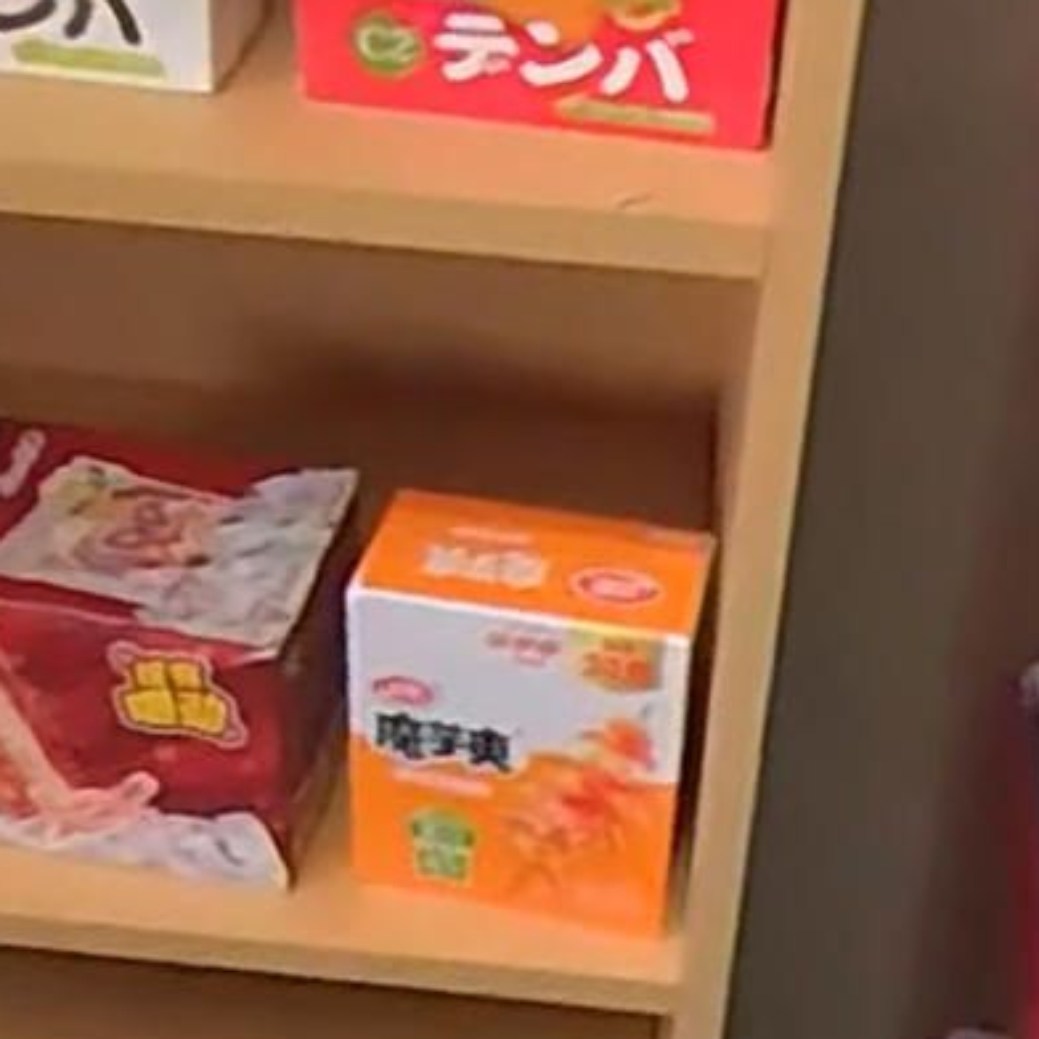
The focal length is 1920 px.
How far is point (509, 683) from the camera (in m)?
0.689
